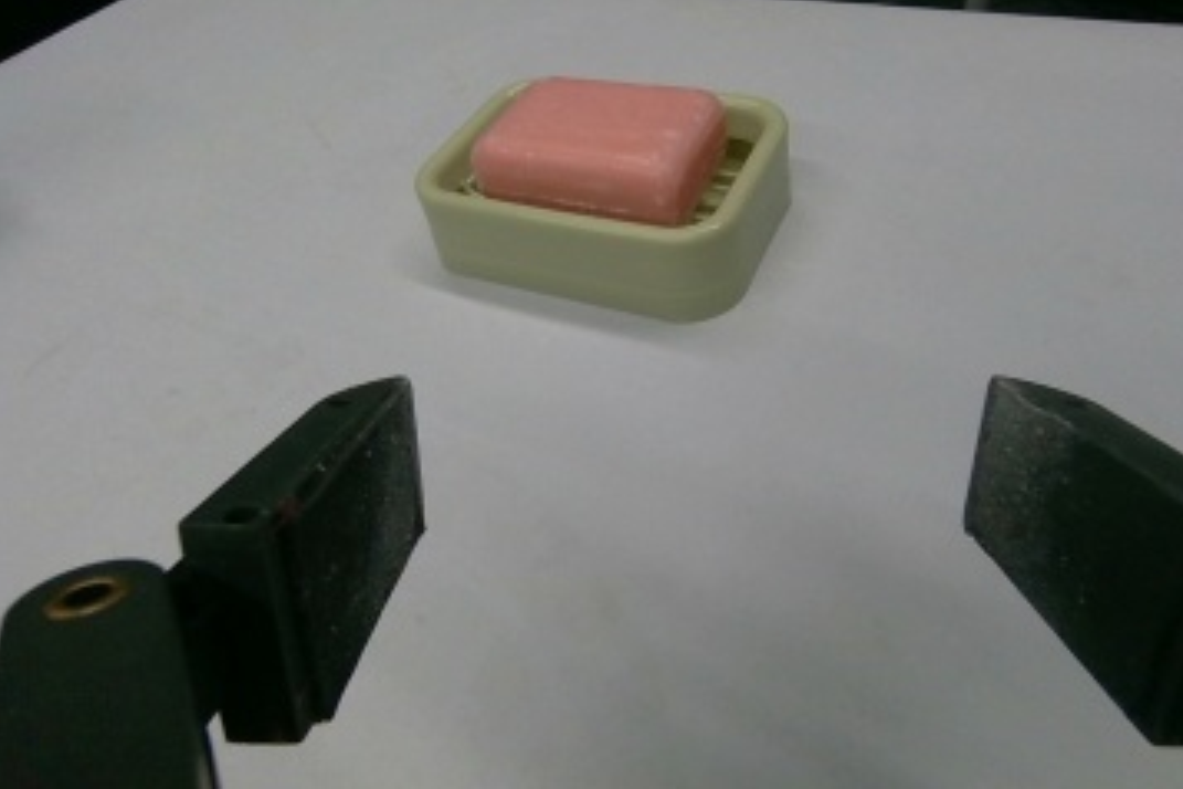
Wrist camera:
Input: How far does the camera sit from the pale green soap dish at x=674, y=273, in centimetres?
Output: 22.3cm
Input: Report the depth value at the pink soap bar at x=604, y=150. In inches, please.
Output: 9.1in
